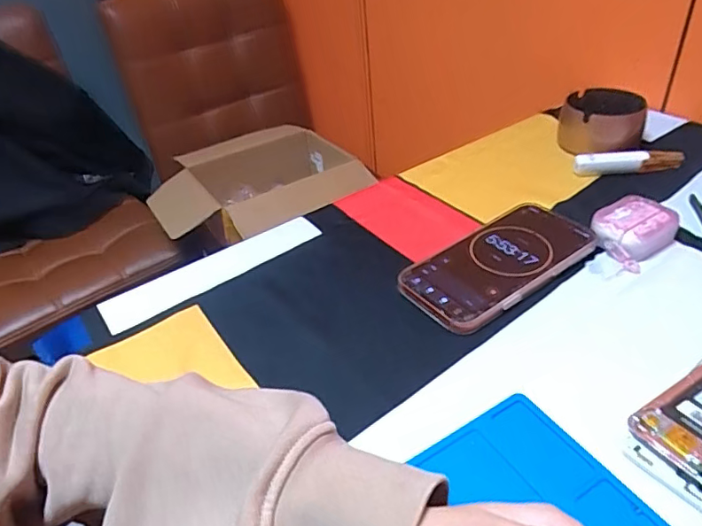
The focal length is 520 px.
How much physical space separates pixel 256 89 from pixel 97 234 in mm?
497

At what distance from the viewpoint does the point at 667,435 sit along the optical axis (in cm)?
29.5

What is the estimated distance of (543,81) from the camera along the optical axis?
1.522 metres

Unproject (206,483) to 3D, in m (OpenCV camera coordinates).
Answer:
(-0.072, 0.110, 0.261)

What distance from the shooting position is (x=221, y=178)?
1145mm

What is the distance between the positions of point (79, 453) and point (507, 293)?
0.994ft

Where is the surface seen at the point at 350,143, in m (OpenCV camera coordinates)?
(-0.001, -0.341, 1.489)

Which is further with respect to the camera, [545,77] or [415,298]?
[545,77]

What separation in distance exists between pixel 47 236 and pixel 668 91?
116.0 cm

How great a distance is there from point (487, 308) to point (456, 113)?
1231 mm

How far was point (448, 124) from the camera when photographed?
1530mm

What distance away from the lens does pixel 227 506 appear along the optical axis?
257 millimetres

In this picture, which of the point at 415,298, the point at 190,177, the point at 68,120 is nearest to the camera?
the point at 415,298

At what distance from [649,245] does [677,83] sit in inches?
13.15

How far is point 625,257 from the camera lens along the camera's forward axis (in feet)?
1.417

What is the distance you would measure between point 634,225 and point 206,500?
38.4 centimetres

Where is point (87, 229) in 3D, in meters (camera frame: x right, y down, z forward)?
(-0.575, -0.073, 1.143)

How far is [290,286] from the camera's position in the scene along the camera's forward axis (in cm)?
44.7

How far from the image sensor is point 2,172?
110.0cm

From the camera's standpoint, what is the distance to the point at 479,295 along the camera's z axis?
40.5 cm

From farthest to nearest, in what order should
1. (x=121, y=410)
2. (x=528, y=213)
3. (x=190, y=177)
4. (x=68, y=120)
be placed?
(x=68, y=120) > (x=190, y=177) > (x=528, y=213) > (x=121, y=410)

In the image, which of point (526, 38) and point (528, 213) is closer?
point (528, 213)

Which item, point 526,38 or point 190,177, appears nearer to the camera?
point 190,177
